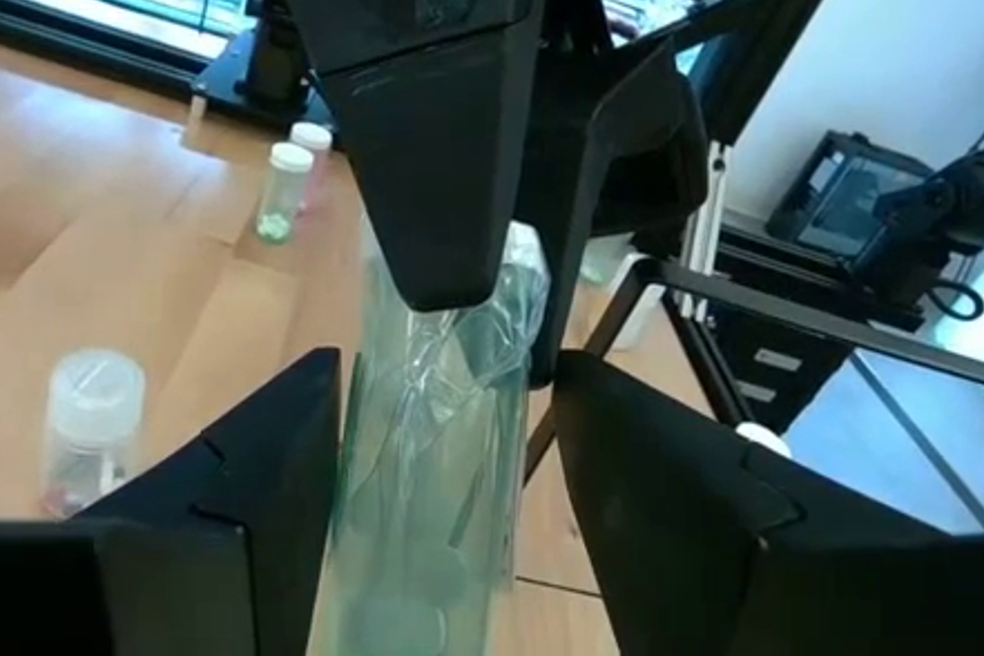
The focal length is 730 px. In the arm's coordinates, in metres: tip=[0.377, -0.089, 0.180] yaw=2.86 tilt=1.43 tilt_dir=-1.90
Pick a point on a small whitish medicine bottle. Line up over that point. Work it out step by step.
Small whitish medicine bottle: pixel (99, 380)
Spot straight below the gripper: (452, 387)
Offset right in the image ~ -0.076 m
Offset up in the image ~ 0.118 m
Image right, in the arm's axes = (cos(yaw), sin(yaw)) = (cos(2.86), sin(2.86)) = (-0.961, 0.278)
Image up, in the arm's axes = (-sin(yaw), cos(yaw)) = (-0.278, -0.961)
Move = offset right * image right + offset up * image up = -0.076 * (-0.961, 0.278) + 0.118 * (-0.278, -0.961) = (0.040, -0.135) m
Target = tip + move = (0.377, -0.089) + (0.040, -0.135) = (0.417, -0.224) m
Distance to move = sqrt(0.040**2 + (-0.135)**2) = 0.141 m
Lined up already (within 0.02 m)? 0.141 >= 0.02, so no
